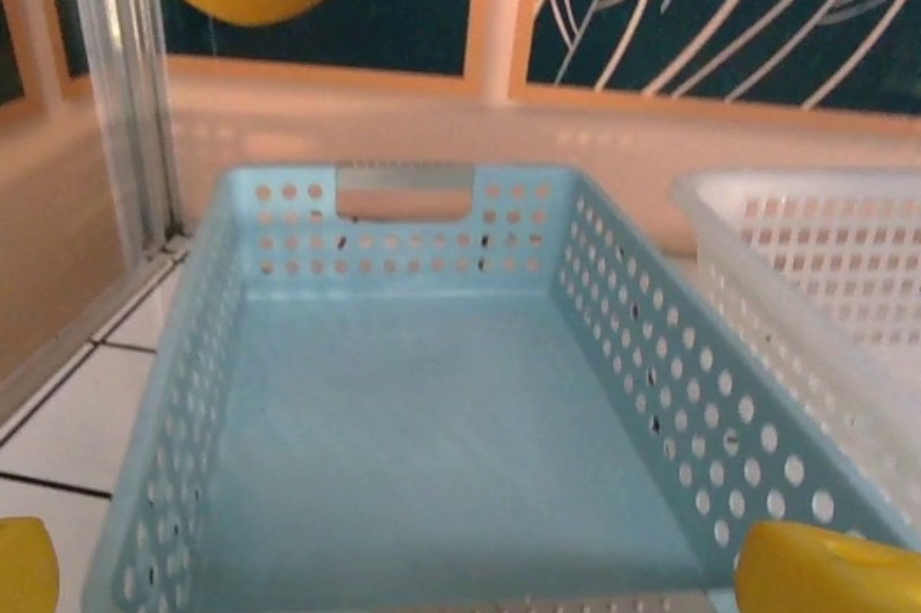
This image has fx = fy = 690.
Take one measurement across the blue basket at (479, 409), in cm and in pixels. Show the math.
True span ≈ 20.8 cm
Opposite edges: (131, 442), (827, 442)
Span in the image = 827 − 131 = 696 px
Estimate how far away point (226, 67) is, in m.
0.496
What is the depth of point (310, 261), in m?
0.412
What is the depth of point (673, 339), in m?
0.291
